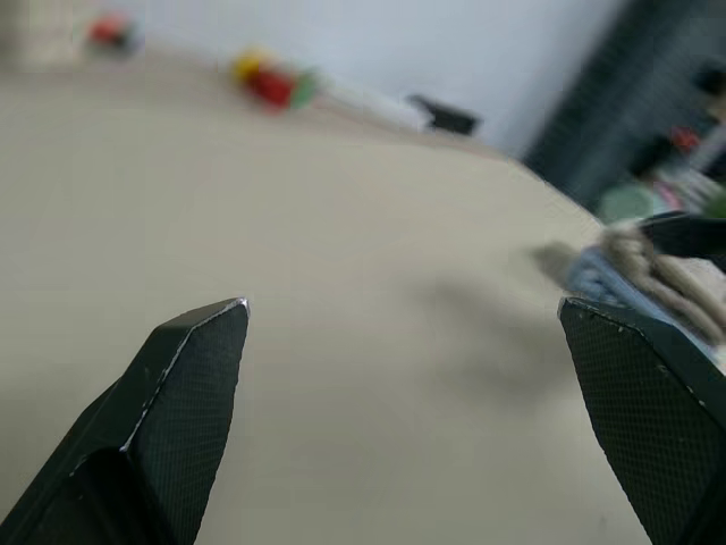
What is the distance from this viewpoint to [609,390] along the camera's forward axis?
83mm

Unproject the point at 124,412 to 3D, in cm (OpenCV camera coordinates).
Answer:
(-3.2, 1.8, 6.0)

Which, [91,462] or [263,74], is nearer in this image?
[91,462]

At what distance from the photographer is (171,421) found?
0.065 meters

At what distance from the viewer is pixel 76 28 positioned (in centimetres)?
41.7

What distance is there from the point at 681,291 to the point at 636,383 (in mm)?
348

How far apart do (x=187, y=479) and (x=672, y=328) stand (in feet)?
0.271

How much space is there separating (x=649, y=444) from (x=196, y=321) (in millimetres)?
78

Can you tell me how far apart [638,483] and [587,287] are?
1.376ft

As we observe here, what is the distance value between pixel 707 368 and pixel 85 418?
0.295ft

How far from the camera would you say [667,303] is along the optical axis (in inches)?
14.09

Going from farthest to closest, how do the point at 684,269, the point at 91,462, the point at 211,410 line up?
the point at 684,269 → the point at 211,410 → the point at 91,462

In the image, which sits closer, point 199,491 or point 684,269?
point 199,491

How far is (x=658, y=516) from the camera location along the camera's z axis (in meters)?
0.069

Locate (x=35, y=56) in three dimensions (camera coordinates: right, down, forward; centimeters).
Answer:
(-28.5, -19.2, 38.4)

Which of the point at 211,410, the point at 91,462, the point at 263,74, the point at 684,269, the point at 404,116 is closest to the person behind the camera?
the point at 91,462

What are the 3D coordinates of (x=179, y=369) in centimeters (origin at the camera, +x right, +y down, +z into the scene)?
(-2.8, 1.4, 6.8)

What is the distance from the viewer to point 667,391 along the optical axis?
6.6 centimetres

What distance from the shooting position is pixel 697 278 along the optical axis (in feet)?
1.144

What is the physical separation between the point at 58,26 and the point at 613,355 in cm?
50.6

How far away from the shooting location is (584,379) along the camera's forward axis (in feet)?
0.307

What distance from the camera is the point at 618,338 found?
0.080 metres
